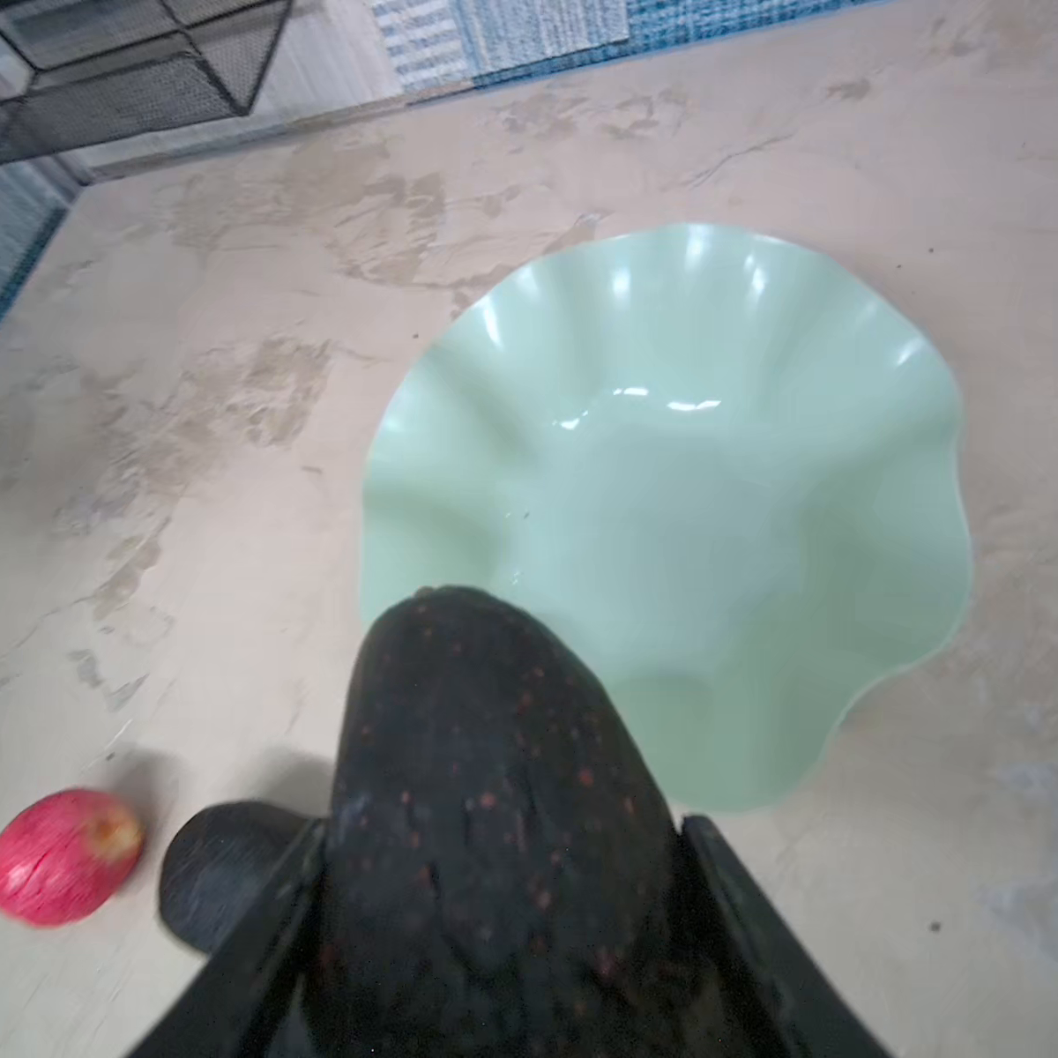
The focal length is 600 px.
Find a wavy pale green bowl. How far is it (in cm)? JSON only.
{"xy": [666, 446], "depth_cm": 28.9}
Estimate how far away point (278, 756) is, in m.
0.298
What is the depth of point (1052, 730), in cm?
20.4
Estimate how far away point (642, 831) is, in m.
0.077
